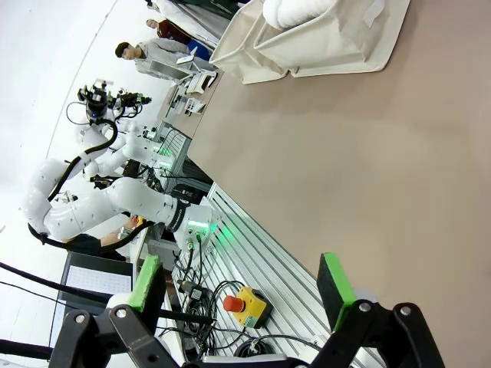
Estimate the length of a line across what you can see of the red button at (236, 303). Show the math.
True size: about 4.8 cm
Edges: (223, 302), (244, 305)
Apparent size = sqrt((244 - 223)^2 + (305 - 302)^2) = 21 px
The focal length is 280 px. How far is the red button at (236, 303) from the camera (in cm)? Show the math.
Distance from the camera = focal length * true size / apparent size = 280 * 4.8 / 21 = 64.0 cm
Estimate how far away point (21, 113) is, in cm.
377.8
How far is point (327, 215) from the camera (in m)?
0.384
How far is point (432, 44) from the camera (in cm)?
29.5
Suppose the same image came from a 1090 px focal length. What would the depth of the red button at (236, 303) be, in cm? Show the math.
Distance from the camera = focal length * true size / apparent size = 1090 * 4.8 / 21 = 249.1 cm
